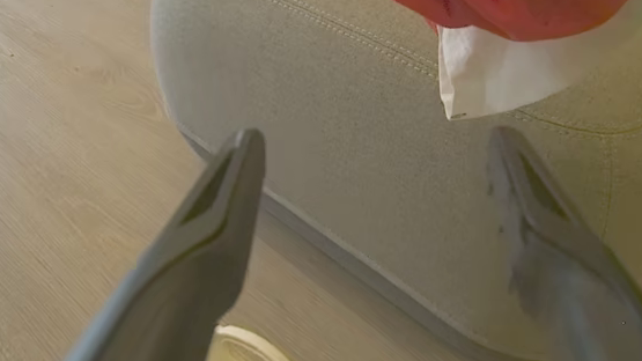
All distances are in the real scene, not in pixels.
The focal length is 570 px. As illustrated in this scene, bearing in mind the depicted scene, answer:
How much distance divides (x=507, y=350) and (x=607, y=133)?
0.702ft

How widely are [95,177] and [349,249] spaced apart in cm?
41.7

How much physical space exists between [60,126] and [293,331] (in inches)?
19.41

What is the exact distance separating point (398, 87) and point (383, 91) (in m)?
0.015

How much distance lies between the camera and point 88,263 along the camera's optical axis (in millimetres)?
715

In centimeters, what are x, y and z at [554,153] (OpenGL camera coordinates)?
(16.0, 1.7, -37.8)

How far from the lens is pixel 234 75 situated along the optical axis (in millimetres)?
568

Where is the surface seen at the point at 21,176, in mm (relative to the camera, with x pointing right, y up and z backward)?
(-398, 10, -815)

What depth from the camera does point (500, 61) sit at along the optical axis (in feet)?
0.667

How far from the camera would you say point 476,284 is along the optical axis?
46.4 cm

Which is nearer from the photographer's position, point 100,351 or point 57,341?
point 100,351

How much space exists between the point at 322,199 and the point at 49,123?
0.532 m

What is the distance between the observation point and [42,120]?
0.897 metres

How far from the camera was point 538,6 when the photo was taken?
0.564ft

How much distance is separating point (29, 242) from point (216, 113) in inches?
11.53

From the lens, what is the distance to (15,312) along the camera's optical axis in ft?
2.197

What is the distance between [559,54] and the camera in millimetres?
192

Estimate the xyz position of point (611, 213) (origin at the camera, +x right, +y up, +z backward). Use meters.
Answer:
(0.202, -0.025, -0.386)

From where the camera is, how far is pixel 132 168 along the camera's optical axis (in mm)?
828
